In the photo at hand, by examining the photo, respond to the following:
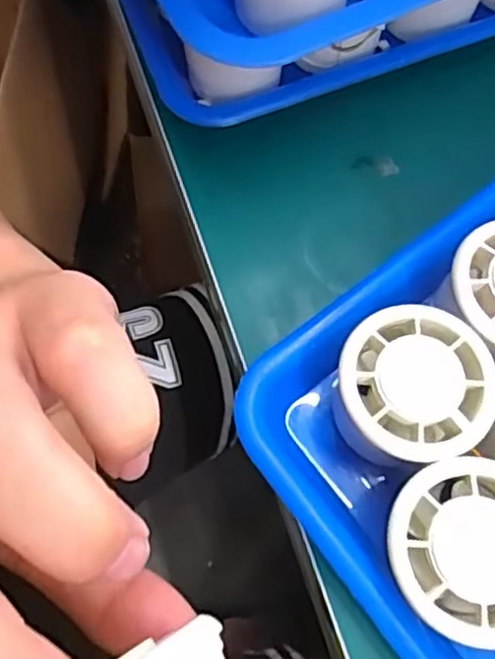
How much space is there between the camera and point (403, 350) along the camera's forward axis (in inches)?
10.02

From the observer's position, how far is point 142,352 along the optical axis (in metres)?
0.507

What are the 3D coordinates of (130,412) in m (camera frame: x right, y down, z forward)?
(-0.024, 0.016, 0.136)

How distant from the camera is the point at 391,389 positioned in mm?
250

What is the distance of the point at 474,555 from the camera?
0.234 meters

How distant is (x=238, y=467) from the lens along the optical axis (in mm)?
603

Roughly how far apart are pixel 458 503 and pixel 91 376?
15.6cm

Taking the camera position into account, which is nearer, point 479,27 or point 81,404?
point 81,404

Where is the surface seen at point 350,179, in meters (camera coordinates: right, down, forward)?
(0.054, -0.080, 0.342)

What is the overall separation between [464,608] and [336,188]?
19.8cm

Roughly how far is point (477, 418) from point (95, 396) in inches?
6.41

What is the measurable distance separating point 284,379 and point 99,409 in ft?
0.534

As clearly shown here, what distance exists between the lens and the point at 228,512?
599mm

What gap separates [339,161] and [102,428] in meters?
0.246

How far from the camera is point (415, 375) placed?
0.252 meters

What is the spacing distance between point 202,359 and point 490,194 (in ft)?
1.025

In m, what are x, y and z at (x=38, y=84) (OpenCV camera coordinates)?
(-0.281, -0.332, 0.844)

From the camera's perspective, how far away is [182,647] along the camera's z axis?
140mm

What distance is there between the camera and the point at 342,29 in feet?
0.858
